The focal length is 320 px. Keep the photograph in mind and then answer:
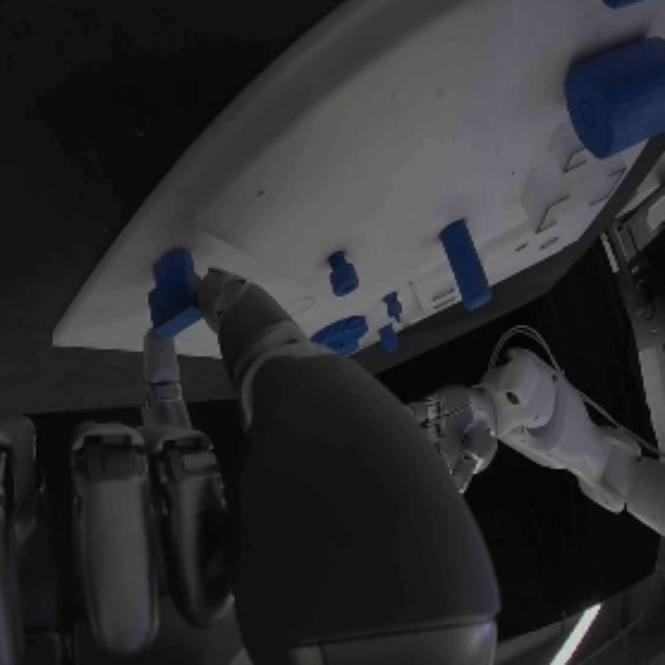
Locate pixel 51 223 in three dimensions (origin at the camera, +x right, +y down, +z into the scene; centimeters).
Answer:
(-9.9, -3.7, 8.6)

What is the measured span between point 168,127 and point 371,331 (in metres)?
0.32

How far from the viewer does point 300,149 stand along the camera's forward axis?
96 mm

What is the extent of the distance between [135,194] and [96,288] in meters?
0.04

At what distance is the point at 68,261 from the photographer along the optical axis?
0.338 feet

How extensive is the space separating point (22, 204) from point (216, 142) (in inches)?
2.79

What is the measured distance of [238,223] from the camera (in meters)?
0.11

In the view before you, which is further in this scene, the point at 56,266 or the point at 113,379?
the point at 113,379

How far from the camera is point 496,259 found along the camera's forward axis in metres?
0.29

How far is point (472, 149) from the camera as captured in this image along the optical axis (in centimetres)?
13.0

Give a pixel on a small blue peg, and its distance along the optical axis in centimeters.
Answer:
(168, 278), 11.6 centimeters

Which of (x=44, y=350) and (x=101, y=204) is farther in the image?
(x=44, y=350)

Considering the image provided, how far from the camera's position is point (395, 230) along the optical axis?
162 millimetres

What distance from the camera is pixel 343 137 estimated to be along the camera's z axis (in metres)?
0.10

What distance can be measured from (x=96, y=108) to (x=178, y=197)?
3.8 cm

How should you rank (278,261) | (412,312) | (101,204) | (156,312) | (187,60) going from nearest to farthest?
(187,60), (101,204), (156,312), (278,261), (412,312)

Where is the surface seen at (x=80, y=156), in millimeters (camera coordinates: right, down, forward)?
(-74, -48, 75)

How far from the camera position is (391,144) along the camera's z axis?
0.11 m
